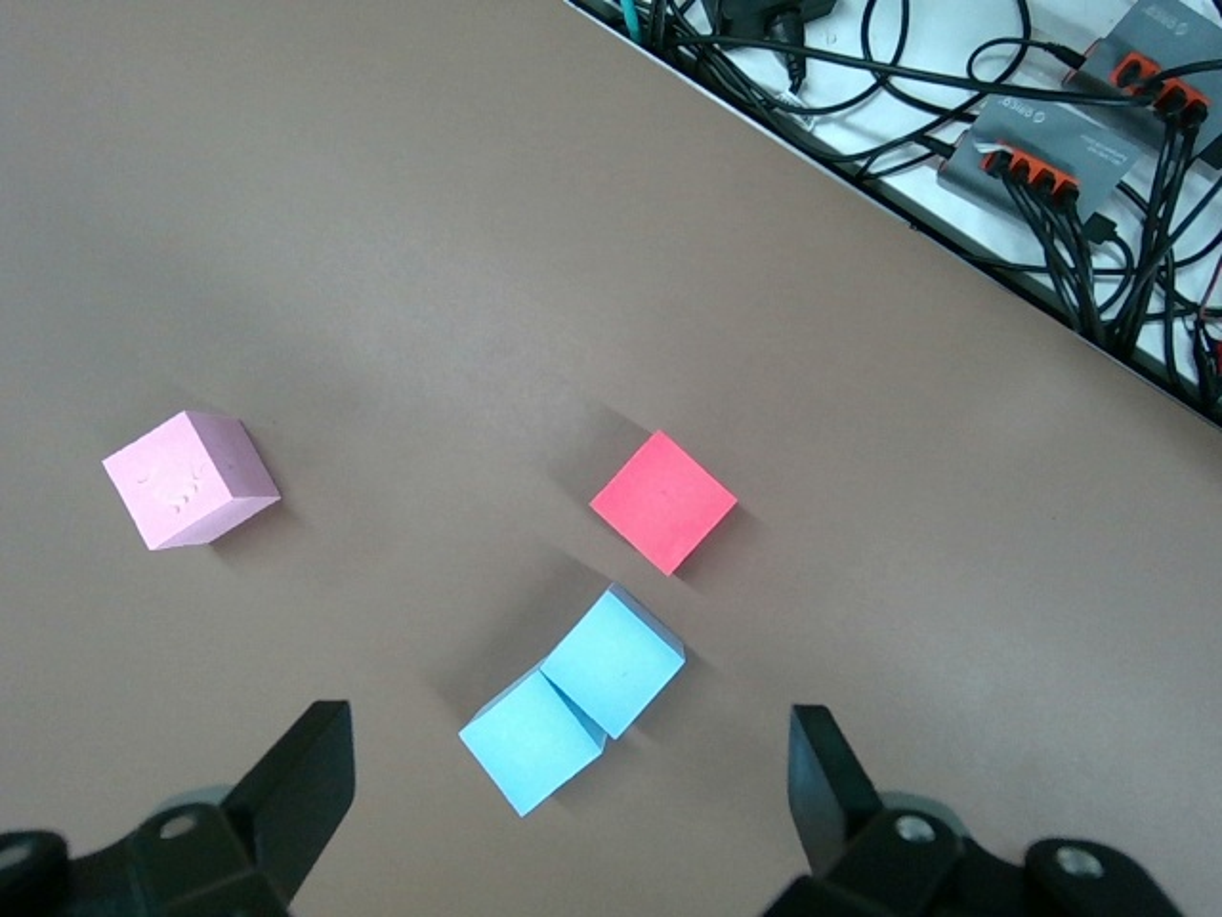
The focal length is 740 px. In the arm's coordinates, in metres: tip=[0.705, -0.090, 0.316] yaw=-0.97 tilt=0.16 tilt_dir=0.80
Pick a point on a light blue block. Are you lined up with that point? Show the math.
Light blue block: at (613, 663)
Going straight down, the gripper lands at: (615, 607)
Error right in the image ≈ -0.002 m
Error up in the image ≈ -0.033 m
Image right, in the arm's axes = (cos(yaw), sin(yaw)) = (cos(-0.97), sin(-0.97)) = (0.565, -0.825)
Image up, in the arm's axes = (-sin(yaw), cos(yaw)) = (0.825, 0.565)
Move = error right * image right + error up * image up = -0.002 * (0.565, -0.825) + (-0.033) * (0.825, 0.565) = (-0.028, -0.017) m
New position = tip + move = (0.705, -0.090) + (-0.028, -0.017) = (0.677, -0.107) m
Distance to move = sqrt((-0.028)^2 + (-0.017)^2) = 0.033 m
Lined up (within 0.02 m)? 0.033 >= 0.02, so no
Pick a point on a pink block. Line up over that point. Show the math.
Pink block: at (193, 478)
Going straight down, the gripper lands at: (615, 607)
Error right in the image ≈ -0.250 m
Error up in the image ≈ 0.078 m
Image right, in the arm's axes = (cos(yaw), sin(yaw)) = (cos(-0.97), sin(-0.97)) = (0.565, -0.825)
Image up, in the arm's axes = (-sin(yaw), cos(yaw)) = (0.825, 0.565)
Move = error right * image right + error up * image up = -0.250 * (0.565, -0.825) + 0.078 * (0.825, 0.565) = (-0.077, 0.250) m
New position = tip + move = (0.705, -0.090) + (-0.077, 0.250) = (0.628, 0.160) m
Distance to move = sqrt((-0.077)^2 + 0.250^2) = 0.262 m
Already lined up (within 0.02 m)? 0.262 >= 0.02, so no
